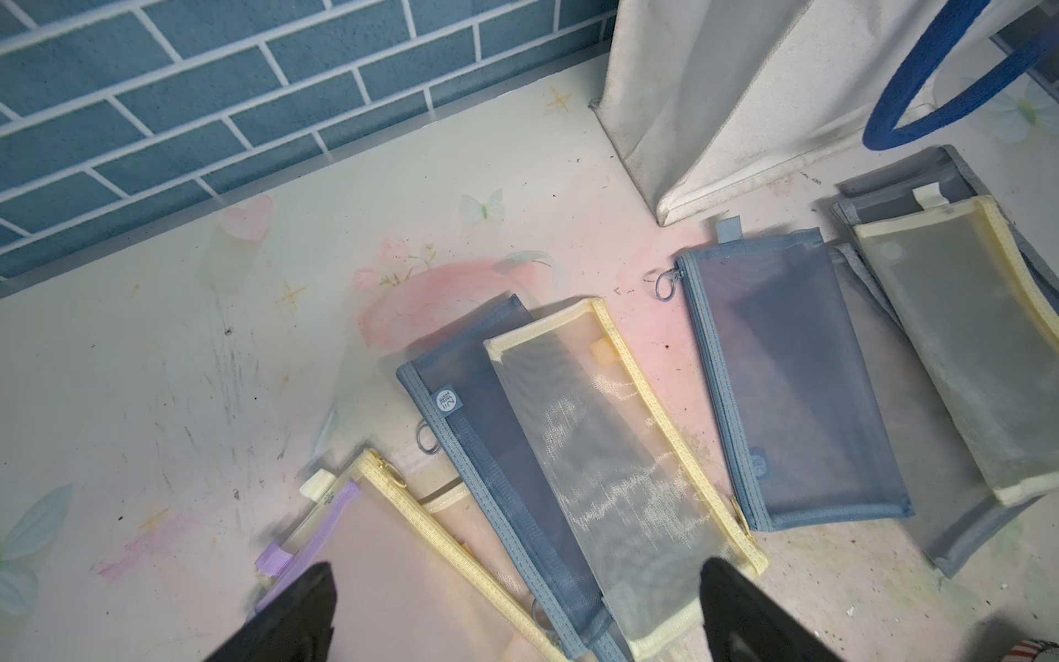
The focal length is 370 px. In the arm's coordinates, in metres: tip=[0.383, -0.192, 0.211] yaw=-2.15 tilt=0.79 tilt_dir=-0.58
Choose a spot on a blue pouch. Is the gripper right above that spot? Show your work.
Blue pouch: pixel (450, 380)
Where the gripper would land: (517, 512)
Gap right in the picture ≈ -0.055 m
Gap up in the picture ≈ 0.095 m
Picture right, in the arm's axes = (cos(yaw), sin(yaw)) = (cos(-2.15), sin(-2.15)) = (-0.547, -0.837)
Picture up, in the arm's axes = (-sin(yaw), cos(yaw)) = (0.837, -0.547)
Move = gap right * picture right + gap up * picture up = -0.055 * (-0.547, -0.837) + 0.095 * (0.837, -0.547) = (0.110, -0.006) m
Goal = tip + move = (0.383, -0.192) + (0.110, -0.006) = (0.493, -0.198) m
Distance to move = sqrt(0.110^2 + (-0.006)^2) = 0.110 m
Lined up (within 0.02 m)? 0.110 >= 0.02, so no
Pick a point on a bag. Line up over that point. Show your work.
Bag: pixel (648, 518)
Where the gripper would land: (517, 512)
Gap right in the picture ≈ 0.099 m
Gap up in the picture ≈ -0.005 m
Picture right, in the arm's axes = (cos(yaw), sin(yaw)) = (cos(-2.15), sin(-2.15)) = (-0.547, -0.837)
Picture up, in the arm's axes = (-sin(yaw), cos(yaw)) = (0.837, -0.547)
Move = gap right * picture right + gap up * picture up = 0.099 * (-0.547, -0.837) + (-0.005) * (0.837, -0.547) = (-0.058, -0.080) m
Goal = tip + move = (0.383, -0.192) + (-0.058, -0.080) = (0.325, -0.272) m
Distance to move = sqrt((-0.058)^2 + (-0.080)^2) = 0.099 m
Lined up before the move (within 0.02 m)? 0.099 >= 0.02, so no
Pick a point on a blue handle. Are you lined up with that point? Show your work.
Blue handle: pixel (906, 79)
Where the gripper would land: (517, 512)
Gap right in the picture ≈ 0.235 m
Gap up in the picture ≈ 0.235 m
Picture right, in the arm's axes = (cos(yaw), sin(yaw)) = (cos(-2.15), sin(-2.15)) = (-0.547, -0.837)
Picture up, in the arm's axes = (-sin(yaw), cos(yaw)) = (0.837, -0.547)
Move = gap right * picture right + gap up * picture up = 0.235 * (-0.547, -0.837) + 0.235 * (0.837, -0.547) = (0.068, -0.325) m
Goal = tip + move = (0.383, -0.192) + (0.068, -0.325) = (0.451, -0.517) m
Distance to move = sqrt(0.068^2 + (-0.325)^2) = 0.332 m
Lined up (within 0.02 m)? 0.332 >= 0.02, so no
